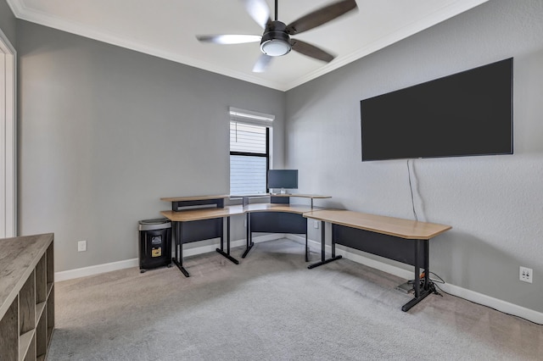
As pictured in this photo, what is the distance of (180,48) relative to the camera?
3152mm

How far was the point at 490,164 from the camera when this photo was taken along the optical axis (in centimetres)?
216

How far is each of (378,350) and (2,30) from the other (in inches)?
159

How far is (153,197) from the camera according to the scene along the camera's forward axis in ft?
10.5

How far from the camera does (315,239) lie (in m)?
3.94

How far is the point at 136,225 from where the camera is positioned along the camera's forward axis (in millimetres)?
3074

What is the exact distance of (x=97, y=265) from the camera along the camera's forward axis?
283 centimetres

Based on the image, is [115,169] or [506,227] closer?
[506,227]

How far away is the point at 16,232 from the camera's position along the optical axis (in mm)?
2398

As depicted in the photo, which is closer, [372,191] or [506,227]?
[506,227]

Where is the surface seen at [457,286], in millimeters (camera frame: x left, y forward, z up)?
(-1848, 2367, -1057)

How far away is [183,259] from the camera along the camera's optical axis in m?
3.35

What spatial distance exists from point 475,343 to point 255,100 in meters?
3.95

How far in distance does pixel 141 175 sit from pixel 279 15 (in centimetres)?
250

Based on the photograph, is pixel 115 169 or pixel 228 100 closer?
pixel 115 169

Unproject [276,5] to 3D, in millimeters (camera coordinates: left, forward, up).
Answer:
(-40, 2041, 1499)

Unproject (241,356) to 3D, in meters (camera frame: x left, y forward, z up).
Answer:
(0.20, 1.60, -1.18)

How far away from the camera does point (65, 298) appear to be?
2.29m

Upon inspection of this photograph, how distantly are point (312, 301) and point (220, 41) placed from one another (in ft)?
8.54

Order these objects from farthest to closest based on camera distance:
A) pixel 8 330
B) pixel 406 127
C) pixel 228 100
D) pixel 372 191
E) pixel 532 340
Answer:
pixel 228 100 > pixel 372 191 > pixel 406 127 > pixel 532 340 > pixel 8 330

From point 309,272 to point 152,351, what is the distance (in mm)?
1840

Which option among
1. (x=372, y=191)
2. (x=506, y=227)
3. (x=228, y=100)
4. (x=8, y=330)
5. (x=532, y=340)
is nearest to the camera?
(x=8, y=330)

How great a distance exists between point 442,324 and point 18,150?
426 cm
